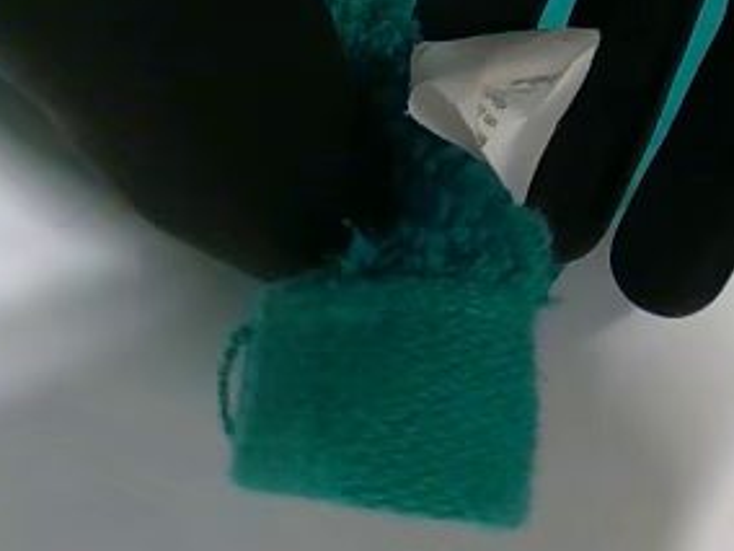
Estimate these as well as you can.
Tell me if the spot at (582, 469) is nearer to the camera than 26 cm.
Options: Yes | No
Yes

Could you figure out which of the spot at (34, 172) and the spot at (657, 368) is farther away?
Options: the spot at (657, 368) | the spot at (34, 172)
the spot at (657, 368)

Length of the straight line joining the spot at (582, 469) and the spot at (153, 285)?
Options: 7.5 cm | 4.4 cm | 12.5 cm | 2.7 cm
7.5 cm

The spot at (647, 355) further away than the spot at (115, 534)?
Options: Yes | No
Yes

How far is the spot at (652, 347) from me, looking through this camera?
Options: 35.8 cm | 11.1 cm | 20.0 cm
20.0 cm

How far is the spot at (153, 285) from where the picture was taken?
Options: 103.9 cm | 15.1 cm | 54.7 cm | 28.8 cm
15.1 cm

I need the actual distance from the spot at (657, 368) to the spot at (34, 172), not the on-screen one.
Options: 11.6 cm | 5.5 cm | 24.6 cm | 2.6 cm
11.6 cm

